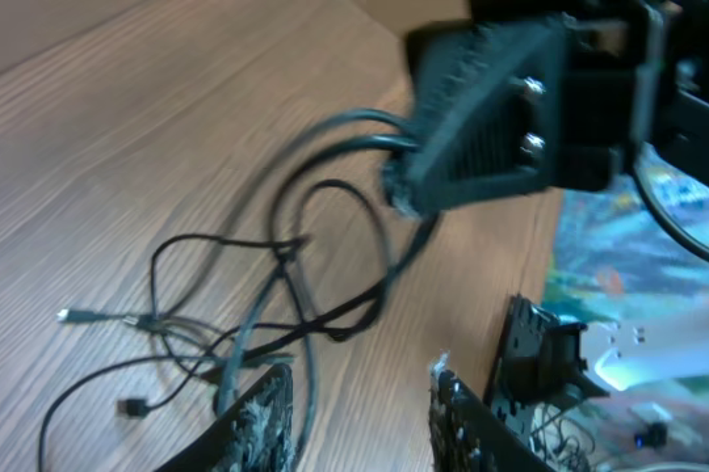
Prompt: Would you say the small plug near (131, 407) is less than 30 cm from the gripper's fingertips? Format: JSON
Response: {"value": false}

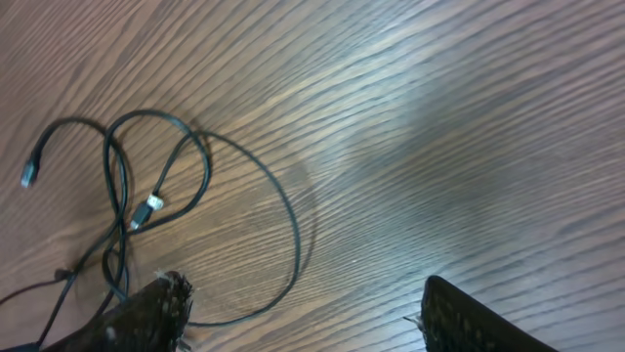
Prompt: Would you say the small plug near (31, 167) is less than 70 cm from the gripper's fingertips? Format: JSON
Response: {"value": true}

